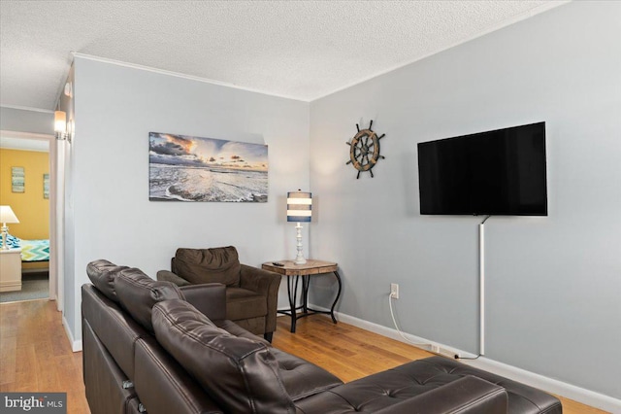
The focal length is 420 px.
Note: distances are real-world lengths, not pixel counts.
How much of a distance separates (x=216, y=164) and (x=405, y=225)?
77.9 inches

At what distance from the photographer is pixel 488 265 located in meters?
3.14

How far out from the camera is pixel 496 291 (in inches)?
122

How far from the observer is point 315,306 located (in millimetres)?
4914

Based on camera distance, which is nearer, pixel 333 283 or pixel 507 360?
pixel 507 360

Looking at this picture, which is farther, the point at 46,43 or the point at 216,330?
the point at 46,43

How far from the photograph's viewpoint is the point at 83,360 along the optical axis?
2518 mm

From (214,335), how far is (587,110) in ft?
8.73

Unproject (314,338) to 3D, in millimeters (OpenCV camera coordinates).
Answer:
(41, 1236, 3930)

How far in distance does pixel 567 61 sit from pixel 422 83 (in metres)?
1.18

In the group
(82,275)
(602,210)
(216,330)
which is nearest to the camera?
(216,330)

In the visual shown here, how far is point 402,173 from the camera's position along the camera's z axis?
3848 mm

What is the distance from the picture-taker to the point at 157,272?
390 cm

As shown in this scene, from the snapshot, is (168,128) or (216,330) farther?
(168,128)

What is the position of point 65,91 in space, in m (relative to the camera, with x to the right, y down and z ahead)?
(-2.46, -1.15, 4.19)

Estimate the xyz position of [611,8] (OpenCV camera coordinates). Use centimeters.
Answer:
(180, -119, 250)

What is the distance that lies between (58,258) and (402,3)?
491cm

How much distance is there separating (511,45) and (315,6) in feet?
4.74

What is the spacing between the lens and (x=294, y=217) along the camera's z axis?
439 centimetres

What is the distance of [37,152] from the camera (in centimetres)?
852

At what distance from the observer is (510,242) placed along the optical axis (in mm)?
3002

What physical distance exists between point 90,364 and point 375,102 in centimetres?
323

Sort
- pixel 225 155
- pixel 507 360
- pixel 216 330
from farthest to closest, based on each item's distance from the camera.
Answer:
pixel 225 155 → pixel 507 360 → pixel 216 330
